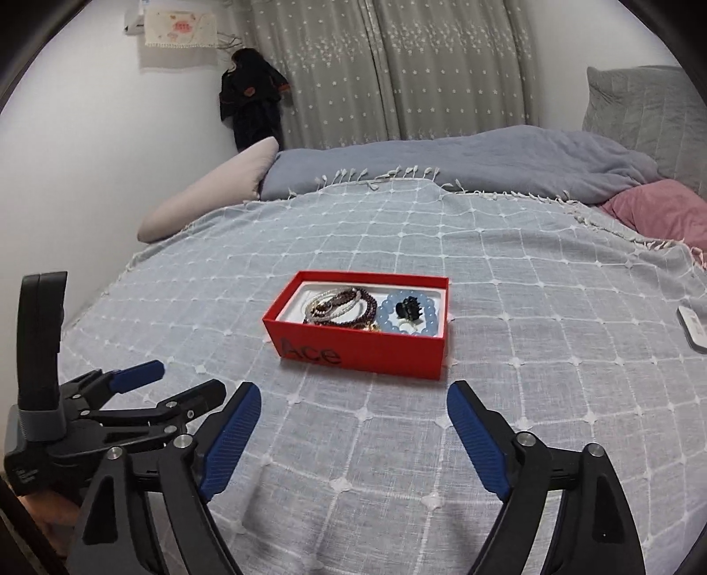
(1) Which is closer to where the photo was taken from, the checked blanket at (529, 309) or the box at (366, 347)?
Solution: the box
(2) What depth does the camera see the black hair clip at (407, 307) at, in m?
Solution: 0.261 m
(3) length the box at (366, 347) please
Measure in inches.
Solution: 7.2 in
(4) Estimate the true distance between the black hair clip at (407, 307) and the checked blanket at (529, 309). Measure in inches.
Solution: 6.5 in
